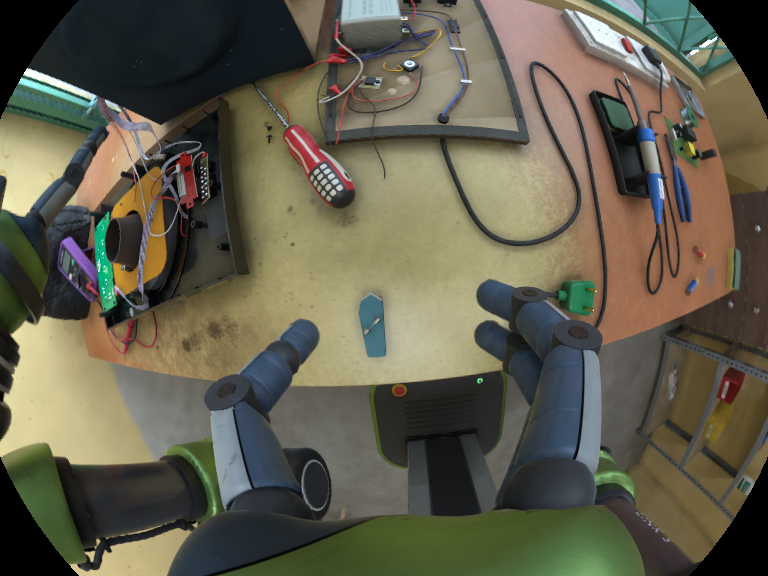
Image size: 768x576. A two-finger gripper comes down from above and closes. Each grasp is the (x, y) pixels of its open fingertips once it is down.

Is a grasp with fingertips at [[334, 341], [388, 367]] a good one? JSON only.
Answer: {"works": false, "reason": "slips"}

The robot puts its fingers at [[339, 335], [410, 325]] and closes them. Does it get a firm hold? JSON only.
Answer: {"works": true}

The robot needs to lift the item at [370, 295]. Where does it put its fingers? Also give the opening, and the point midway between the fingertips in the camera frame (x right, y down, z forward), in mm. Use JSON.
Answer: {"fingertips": [[344, 329], [404, 311]], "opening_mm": 60, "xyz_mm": [-10, 31, 238]}

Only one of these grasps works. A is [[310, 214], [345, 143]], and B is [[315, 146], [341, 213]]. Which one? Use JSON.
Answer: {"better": "A", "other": "finger_hits_object"}

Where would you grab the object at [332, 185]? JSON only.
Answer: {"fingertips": [[299, 184], [341, 151]]}

